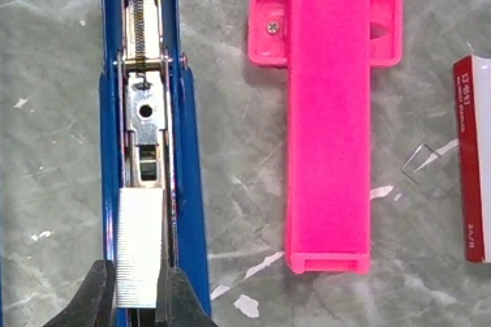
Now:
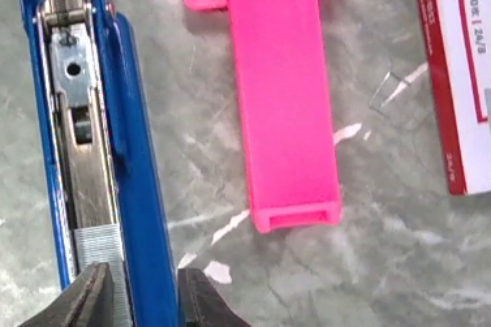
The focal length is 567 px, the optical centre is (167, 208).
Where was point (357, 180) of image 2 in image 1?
[384, 237]
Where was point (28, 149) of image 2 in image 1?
[83, 169]
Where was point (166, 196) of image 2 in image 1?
[208, 229]
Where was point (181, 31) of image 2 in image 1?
[240, 81]
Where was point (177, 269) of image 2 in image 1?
[211, 298]
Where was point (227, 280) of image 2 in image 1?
[254, 314]
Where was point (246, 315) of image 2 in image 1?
out of view
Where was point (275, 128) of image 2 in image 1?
[319, 180]
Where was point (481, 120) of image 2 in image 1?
out of view
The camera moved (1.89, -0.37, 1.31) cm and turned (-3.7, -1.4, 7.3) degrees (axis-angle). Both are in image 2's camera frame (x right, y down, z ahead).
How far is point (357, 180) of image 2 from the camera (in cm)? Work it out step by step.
Same point in image 1: (384, 237)
Lens distortion: small
Without the rotation = (384, 237) rotated by (3.7, 1.4, -7.3) degrees = (400, 172)
Shift in x = 400 − 357 = 43 px
Pixels from centre = 400 − 167 = 233 px
Depth = (focal length × move right − pixels from centre × move ahead) ÷ shift = (567 × 1.89 − 233 × 1.31) ÷ 43 = (1071.63 − 305.23) ÷ 43 = 766.4 ÷ 43 = 17.8 cm
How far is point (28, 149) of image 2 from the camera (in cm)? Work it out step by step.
Same point in image 1: (83, 169)
Lens distortion: small
Without the rotation = (83, 169) rotated by (3.7, 1.4, -7.3) degrees = (90, 142)
Shift in x = 90 − 28 = 62 px
Pixels from centre = 90 − 167 = -77 px
Depth = (focal length × move right − pixels from centre × move ahead) ÷ shift = (567 × 1.89 − (-77) × 1.31) ÷ 62 = (1071.63 − (-100.87)) ÷ 62 = 1172.5 ÷ 62 = 18.9 cm
